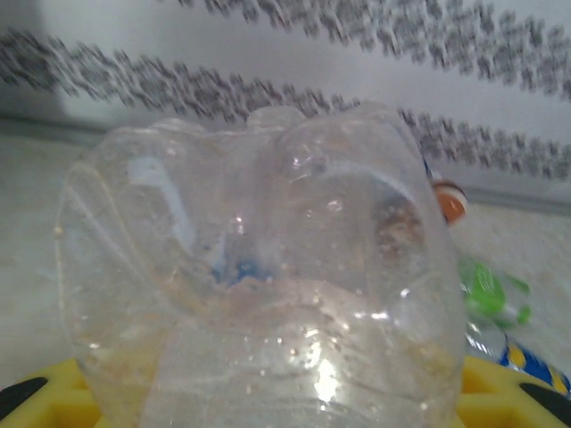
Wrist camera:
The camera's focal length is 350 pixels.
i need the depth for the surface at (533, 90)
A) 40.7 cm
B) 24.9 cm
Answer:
A
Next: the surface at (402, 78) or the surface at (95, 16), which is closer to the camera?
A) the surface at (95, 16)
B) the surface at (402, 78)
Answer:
A
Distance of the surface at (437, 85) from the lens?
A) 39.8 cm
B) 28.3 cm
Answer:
A
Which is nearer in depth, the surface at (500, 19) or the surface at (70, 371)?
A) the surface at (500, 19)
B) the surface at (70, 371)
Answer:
B
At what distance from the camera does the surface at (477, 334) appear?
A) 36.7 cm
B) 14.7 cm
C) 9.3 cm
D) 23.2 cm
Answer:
A
